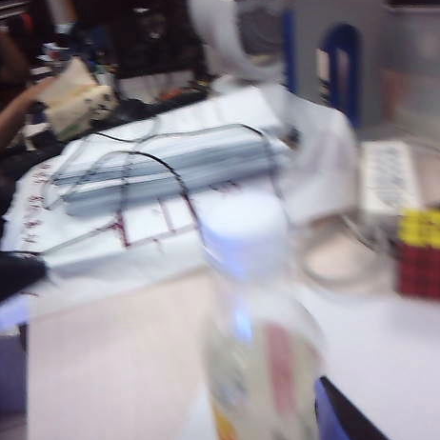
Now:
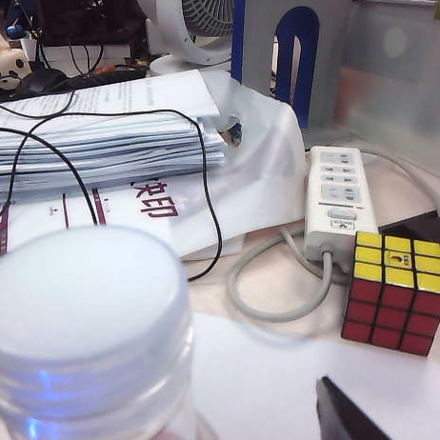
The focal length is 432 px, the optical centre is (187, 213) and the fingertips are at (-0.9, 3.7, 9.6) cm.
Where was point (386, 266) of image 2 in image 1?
[431, 235]
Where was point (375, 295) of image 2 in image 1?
[422, 258]
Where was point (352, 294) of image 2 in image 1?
[404, 258]
